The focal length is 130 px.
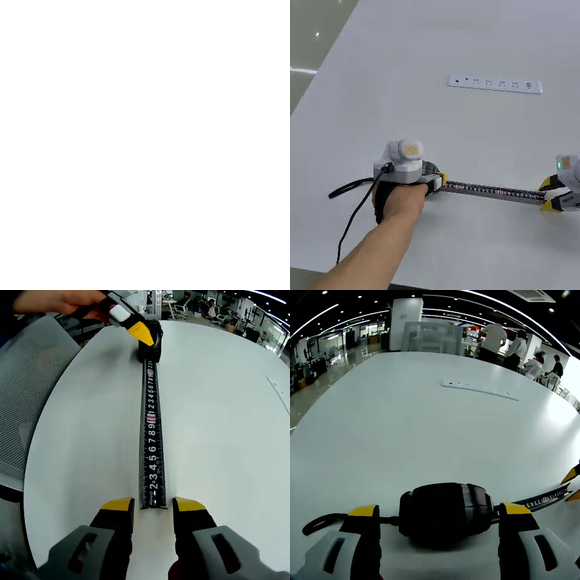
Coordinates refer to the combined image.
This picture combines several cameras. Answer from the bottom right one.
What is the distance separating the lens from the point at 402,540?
11.1 cm

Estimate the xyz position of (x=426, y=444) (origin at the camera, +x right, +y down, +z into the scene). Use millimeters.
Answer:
(-14, 15, 211)

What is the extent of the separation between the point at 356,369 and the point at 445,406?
51.8 centimetres

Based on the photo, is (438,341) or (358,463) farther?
(438,341)

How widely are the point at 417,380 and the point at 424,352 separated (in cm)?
48.9

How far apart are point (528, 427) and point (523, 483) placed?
0.17m

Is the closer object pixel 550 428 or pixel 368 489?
pixel 368 489

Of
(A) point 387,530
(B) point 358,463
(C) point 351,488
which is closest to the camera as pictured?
(A) point 387,530

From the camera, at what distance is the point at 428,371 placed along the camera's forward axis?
17.21 inches

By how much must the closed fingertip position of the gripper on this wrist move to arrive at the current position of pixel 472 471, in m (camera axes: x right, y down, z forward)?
(0.042, -0.011, 0.070)

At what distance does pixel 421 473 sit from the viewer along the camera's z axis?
17.5 cm

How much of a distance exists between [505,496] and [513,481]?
0.105 ft

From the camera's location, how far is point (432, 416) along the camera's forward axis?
0.26m

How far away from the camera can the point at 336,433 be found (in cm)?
21.4

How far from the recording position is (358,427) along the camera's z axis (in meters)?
0.23

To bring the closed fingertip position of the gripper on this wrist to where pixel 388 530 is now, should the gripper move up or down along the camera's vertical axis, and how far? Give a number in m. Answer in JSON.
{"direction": "down", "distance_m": 0.050}

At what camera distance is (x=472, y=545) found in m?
0.11

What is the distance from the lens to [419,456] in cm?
19.4

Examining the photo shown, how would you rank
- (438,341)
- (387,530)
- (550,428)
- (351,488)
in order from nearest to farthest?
(387,530) → (351,488) → (550,428) → (438,341)

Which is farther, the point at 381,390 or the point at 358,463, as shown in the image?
the point at 381,390

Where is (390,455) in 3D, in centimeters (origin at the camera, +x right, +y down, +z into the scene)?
(-7.1, 3.1, 19.2)

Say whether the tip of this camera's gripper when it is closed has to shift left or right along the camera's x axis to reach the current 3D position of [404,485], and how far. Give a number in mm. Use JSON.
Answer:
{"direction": "left", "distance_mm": 55}

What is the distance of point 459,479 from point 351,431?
0.731ft

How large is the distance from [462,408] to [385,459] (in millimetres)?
196

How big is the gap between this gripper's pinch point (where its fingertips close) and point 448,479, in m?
0.06

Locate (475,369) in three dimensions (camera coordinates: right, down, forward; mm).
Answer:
(182, -305, 519)

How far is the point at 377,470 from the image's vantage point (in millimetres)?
172
